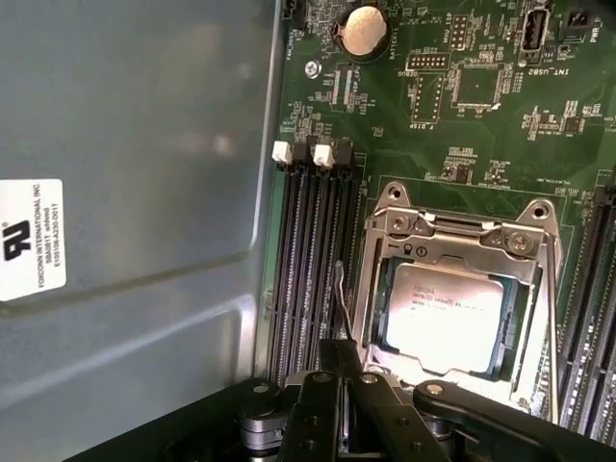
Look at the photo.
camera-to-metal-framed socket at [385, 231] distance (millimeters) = 165
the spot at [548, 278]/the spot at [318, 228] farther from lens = spot at [318, 228]
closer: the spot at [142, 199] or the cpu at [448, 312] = spot at [142, 199]
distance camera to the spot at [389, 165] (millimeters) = 165
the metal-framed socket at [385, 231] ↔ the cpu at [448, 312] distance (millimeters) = 42
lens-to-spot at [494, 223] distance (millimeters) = 146
